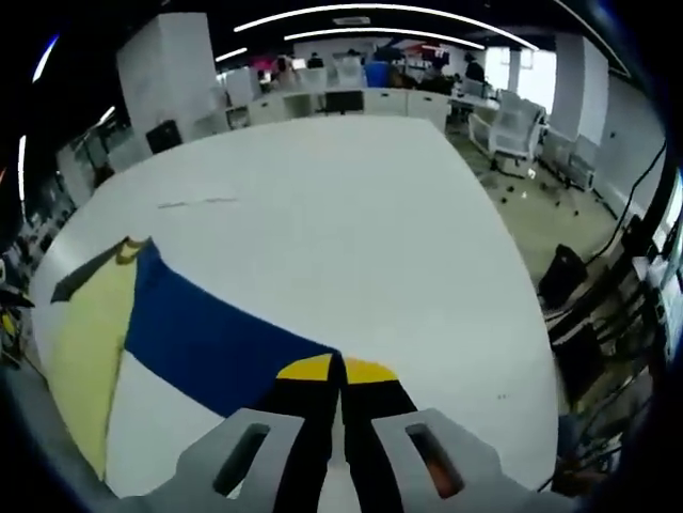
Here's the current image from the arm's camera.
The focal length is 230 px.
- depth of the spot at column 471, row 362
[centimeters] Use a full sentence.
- Seen from the camera, the spot at column 471, row 362 lies at a depth of 16.9 centimeters.
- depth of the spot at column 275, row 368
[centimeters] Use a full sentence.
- Seen from the camera, the spot at column 275, row 368 lies at a depth of 18.5 centimeters.
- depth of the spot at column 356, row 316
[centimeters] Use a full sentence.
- Seen from the camera, the spot at column 356, row 316 lies at a depth of 21.7 centimeters.
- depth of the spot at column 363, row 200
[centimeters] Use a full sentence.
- Seen from the camera, the spot at column 363, row 200 lies at a depth of 35.1 centimeters.
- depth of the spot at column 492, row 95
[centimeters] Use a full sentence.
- Seen from the camera, the spot at column 492, row 95 lies at a depth of 216.8 centimeters.
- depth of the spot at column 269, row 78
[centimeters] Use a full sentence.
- Seen from the camera, the spot at column 269, row 78 lies at a depth of 346.7 centimeters.
